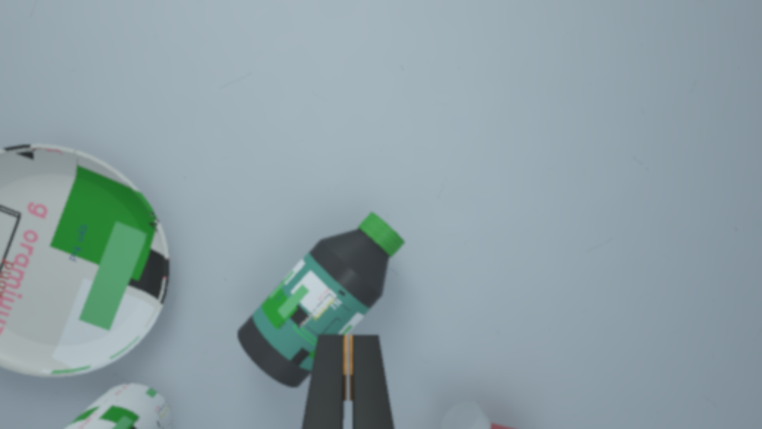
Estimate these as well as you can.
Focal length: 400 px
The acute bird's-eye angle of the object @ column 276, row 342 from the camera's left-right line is 47 degrees.
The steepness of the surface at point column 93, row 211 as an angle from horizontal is 0 degrees.
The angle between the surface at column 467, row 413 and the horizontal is 90 degrees.
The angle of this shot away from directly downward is 10 degrees.
